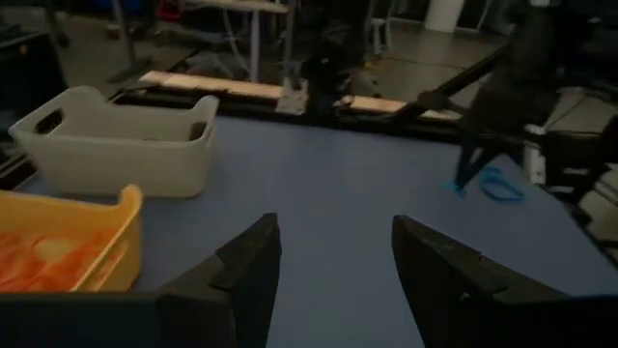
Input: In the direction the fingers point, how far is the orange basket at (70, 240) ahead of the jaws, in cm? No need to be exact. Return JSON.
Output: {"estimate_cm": 16}
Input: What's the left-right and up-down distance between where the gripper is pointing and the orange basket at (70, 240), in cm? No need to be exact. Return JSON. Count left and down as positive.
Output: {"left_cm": 24, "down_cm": 10}
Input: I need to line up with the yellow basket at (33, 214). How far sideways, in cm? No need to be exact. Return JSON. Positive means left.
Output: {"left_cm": 27}
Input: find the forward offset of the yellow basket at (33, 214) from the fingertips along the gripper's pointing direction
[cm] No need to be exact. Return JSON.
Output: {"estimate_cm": 16}
